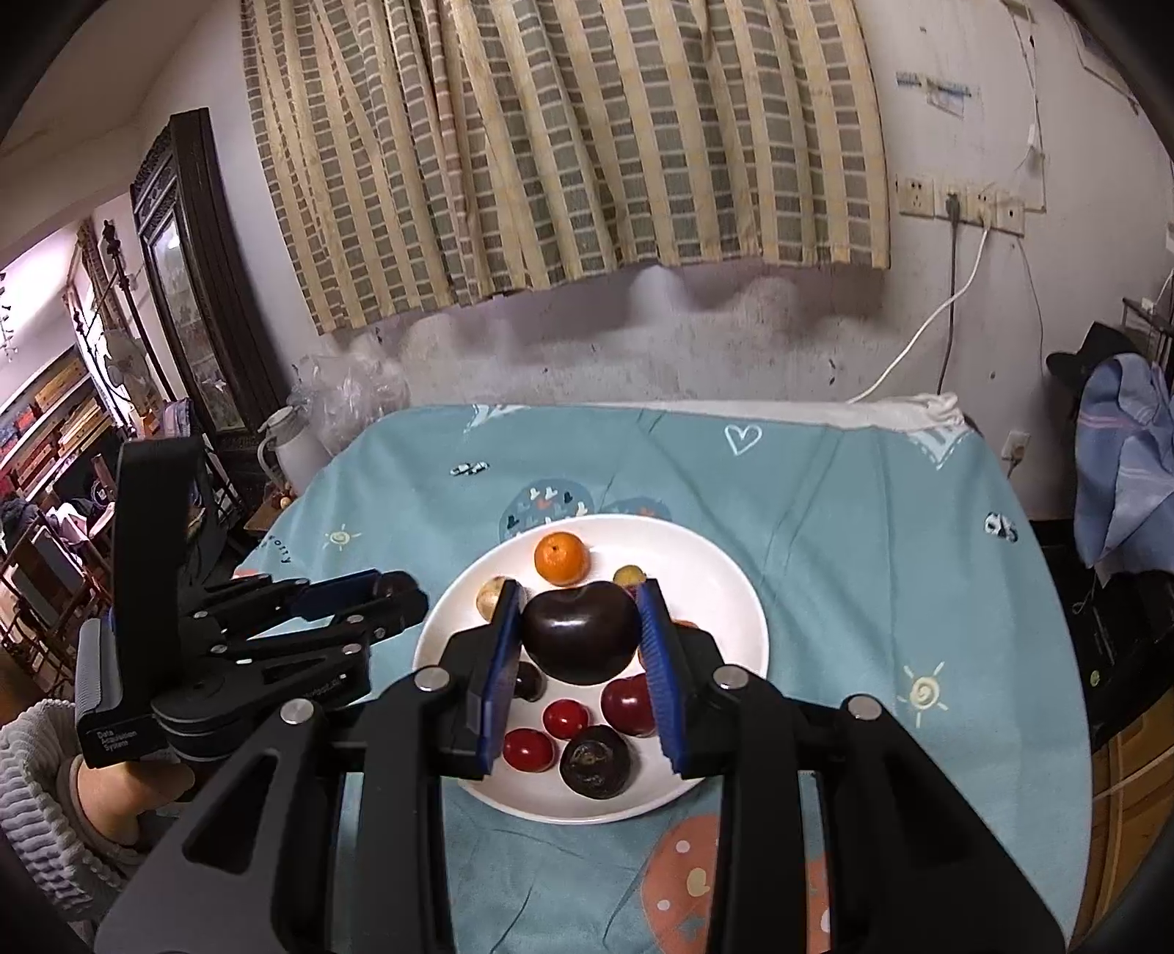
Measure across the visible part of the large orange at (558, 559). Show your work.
Physical size: about 4.5 cm
Opposite edges: (534, 559), (589, 559)
Apparent size = 589 - 534 = 55 px
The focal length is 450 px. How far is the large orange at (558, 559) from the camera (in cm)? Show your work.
Distance = focal length * physical size / apparent size = 450 * 4.5 / 55 = 36.8 cm
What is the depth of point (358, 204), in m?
0.882
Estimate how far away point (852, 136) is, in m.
0.483
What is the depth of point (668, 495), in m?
0.424
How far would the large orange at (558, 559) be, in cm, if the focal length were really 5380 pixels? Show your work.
Distance = focal length * physical size / apparent size = 5380 * 4.5 / 55 = 440.2 cm
